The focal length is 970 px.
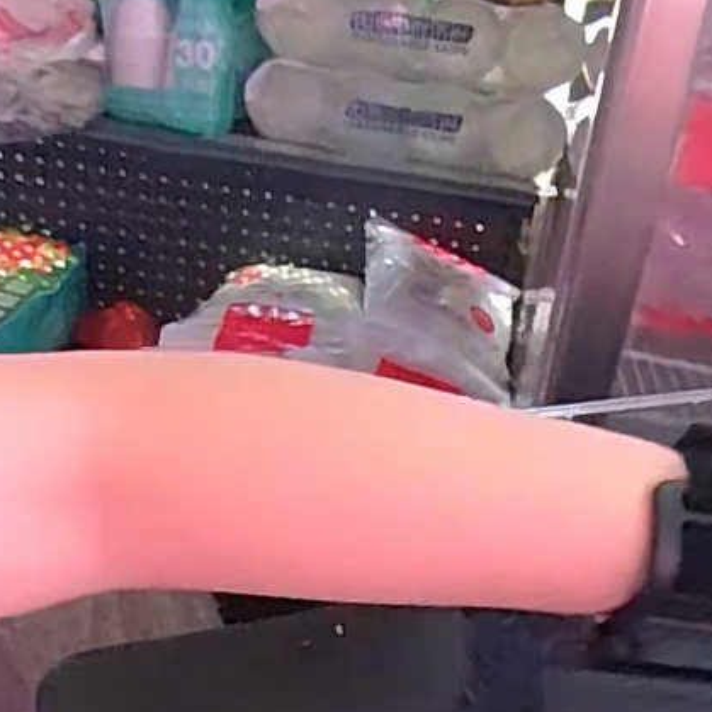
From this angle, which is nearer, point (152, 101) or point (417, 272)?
point (152, 101)

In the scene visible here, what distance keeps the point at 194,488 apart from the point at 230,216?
951 millimetres

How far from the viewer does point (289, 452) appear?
0.868ft

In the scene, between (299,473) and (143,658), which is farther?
(143,658)

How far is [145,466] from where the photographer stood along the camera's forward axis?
0.256 metres

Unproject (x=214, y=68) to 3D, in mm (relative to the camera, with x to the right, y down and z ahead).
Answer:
(-126, -256, 864)

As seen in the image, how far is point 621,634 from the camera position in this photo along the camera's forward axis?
0.886 feet

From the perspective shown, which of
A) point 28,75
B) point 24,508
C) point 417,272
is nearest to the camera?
point 24,508

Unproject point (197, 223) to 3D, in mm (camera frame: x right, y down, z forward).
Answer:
(-196, -164, 1203)

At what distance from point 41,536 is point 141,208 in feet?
3.240

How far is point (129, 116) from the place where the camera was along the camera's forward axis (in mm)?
869

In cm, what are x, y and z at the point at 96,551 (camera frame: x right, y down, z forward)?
(-6.9, 5.2, 26.0)

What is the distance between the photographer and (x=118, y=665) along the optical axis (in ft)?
1.671

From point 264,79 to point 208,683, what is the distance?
558mm

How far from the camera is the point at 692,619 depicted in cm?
26.5

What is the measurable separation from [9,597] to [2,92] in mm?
671

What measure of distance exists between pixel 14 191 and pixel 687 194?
0.802 m

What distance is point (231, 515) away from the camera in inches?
10.39

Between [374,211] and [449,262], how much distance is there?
11.1cm

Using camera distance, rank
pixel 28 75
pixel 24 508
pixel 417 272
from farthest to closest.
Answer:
pixel 417 272
pixel 28 75
pixel 24 508

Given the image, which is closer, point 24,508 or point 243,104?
point 24,508

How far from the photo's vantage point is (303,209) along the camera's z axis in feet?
3.792

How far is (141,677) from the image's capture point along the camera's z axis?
1.685 ft
